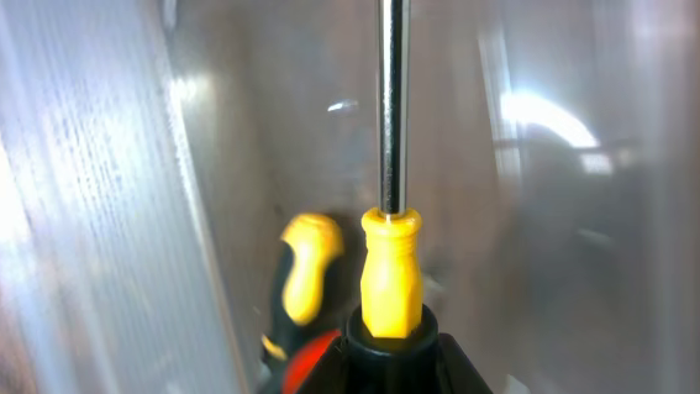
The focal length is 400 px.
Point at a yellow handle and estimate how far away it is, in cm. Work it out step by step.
Location: (393, 290)
Endpoints: (391, 219), (391, 337)
Span in pixels = 337 - 219 = 118 px
Physical span ≈ 2.3 cm
Distance from the camera = focal length · physical span / span in pixels = 400 · 2.3 / 118 = 7.8 cm
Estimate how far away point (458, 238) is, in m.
0.21
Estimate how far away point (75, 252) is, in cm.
19.5
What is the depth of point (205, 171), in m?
0.20
